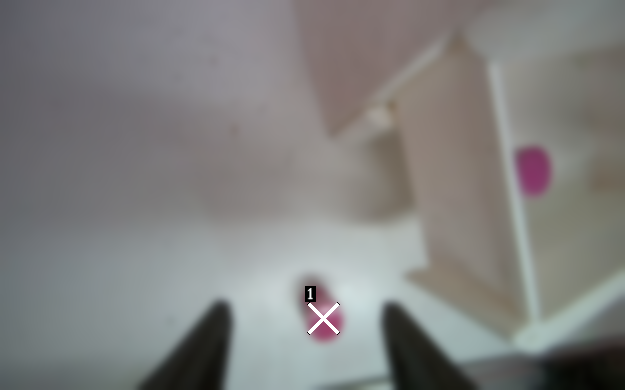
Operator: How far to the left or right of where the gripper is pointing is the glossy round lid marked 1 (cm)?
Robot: right: 0.9cm
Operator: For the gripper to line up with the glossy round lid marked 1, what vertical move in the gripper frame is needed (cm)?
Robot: down: 9.3cm
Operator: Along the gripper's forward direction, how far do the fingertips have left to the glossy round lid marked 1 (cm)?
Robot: approx. 6.3cm
